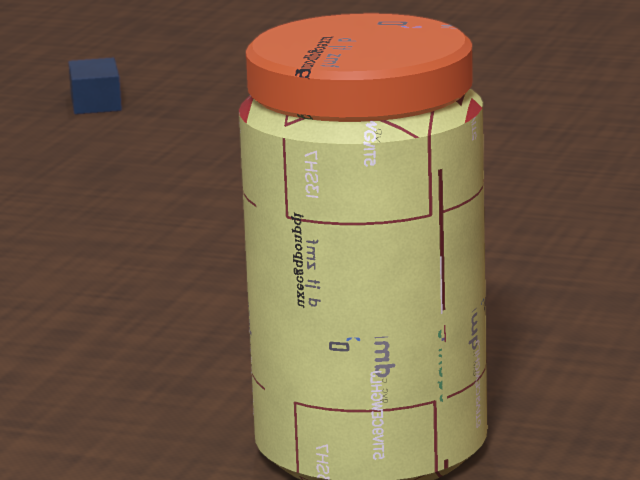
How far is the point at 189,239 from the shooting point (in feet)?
3.19

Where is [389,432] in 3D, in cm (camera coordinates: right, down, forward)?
(2.1, 5.7, 74.5)

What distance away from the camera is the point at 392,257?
28.61 inches

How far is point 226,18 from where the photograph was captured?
4.203 ft

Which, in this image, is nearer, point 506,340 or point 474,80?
point 506,340

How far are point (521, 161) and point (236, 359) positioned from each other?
0.23 meters

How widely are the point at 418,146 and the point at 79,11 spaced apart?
613 mm

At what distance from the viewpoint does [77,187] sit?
1.04 m

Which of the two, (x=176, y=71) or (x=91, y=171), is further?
(x=176, y=71)

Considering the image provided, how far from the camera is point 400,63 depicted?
2.354 feet

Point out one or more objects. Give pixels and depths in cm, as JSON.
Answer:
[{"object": "jar", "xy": [365, 247], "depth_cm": 72.5}]

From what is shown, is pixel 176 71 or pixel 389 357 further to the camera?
pixel 176 71

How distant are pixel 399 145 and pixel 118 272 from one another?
24.9 centimetres

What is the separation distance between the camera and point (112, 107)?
1.13 m

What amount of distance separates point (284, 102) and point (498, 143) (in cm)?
36.1

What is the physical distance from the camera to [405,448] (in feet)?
2.46

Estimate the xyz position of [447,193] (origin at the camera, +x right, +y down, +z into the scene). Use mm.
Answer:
(37, -13, 729)

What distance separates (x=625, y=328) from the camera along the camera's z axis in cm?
87.2
